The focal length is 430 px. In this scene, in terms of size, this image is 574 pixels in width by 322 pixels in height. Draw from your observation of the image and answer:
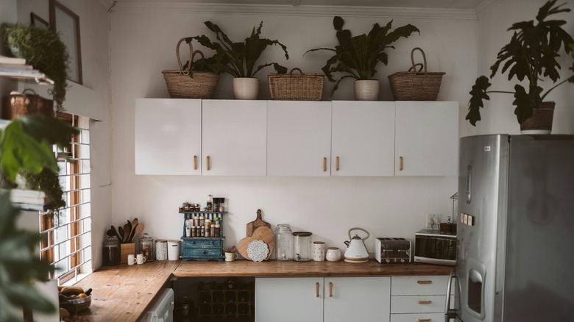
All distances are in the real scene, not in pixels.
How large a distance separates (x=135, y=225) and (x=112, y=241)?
0.84 ft

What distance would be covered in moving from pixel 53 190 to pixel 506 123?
306cm

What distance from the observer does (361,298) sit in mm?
3314

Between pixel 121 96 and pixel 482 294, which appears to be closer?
pixel 482 294

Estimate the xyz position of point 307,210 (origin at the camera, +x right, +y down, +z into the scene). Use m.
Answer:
(0.18, 0.43, 3.74)

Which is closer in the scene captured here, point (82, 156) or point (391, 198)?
point (82, 156)

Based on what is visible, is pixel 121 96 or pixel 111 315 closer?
pixel 111 315

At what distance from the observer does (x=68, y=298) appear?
93.1 inches

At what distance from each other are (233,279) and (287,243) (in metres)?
0.54

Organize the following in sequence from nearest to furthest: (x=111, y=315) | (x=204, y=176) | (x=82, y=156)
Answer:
(x=111, y=315) < (x=82, y=156) < (x=204, y=176)

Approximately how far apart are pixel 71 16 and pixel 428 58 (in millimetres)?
2805

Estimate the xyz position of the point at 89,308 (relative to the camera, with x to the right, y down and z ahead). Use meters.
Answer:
(-1.13, 0.84, 2.46)

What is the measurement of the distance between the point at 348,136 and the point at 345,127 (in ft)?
0.24

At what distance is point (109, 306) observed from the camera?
2.50m

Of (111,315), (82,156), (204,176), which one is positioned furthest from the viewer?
(204,176)

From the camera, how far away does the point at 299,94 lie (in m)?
3.41

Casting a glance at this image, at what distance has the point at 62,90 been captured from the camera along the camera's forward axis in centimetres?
191

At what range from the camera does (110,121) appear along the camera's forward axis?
3.60 meters

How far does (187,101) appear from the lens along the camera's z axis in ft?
11.0

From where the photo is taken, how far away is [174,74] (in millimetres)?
3326

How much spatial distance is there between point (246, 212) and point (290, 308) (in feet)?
2.92

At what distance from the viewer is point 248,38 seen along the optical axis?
3457mm

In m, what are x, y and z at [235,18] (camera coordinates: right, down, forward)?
(-0.43, -1.21, 3.65)
